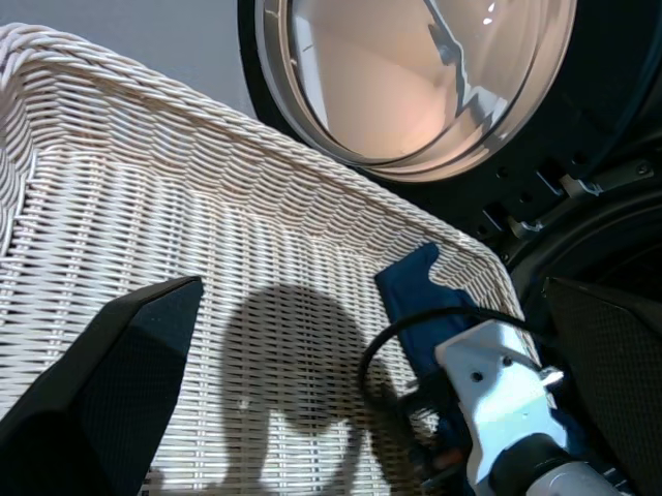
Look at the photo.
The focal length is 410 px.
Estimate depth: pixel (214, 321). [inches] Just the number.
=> 10.2
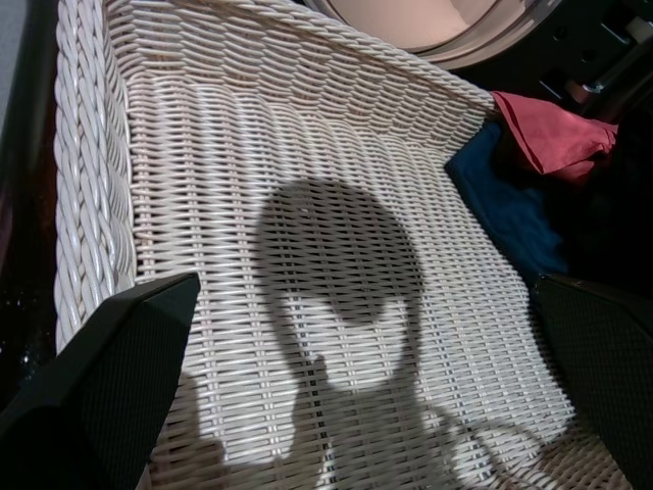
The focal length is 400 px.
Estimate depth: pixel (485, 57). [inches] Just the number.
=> 15.9
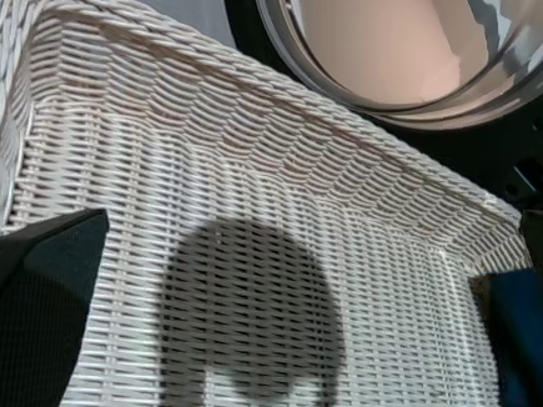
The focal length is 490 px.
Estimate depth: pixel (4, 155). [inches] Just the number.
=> 8.5
